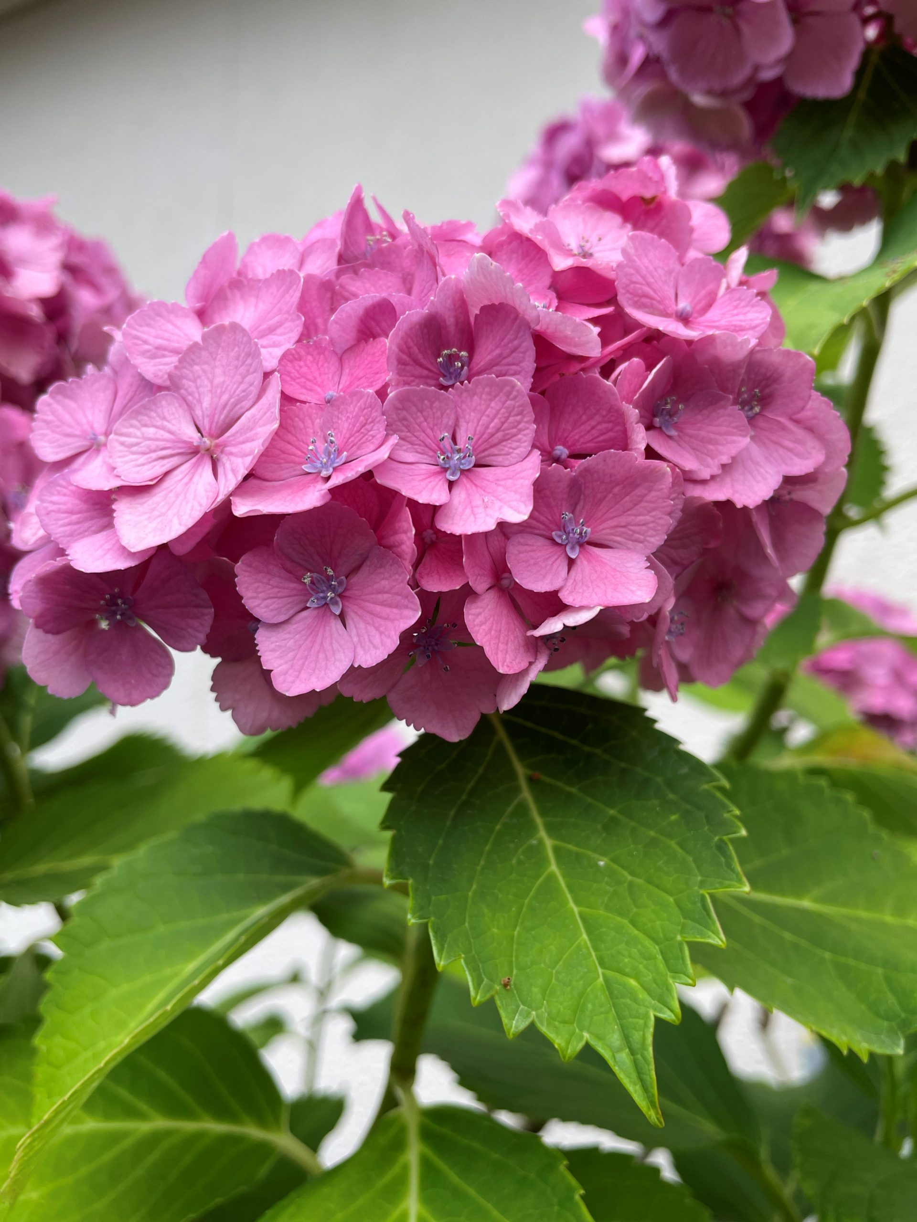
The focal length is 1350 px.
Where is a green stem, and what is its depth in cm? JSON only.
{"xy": [412, 1007], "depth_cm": 34.6}
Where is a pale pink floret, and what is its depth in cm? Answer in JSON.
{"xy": [192, 437], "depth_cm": 26.3}
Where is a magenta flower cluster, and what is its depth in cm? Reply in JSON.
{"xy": [435, 462], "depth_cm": 25.4}
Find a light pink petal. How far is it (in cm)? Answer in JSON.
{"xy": [247, 439], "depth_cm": 25.5}
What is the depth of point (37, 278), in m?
0.41
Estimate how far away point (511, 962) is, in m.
0.26
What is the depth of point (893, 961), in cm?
31.2
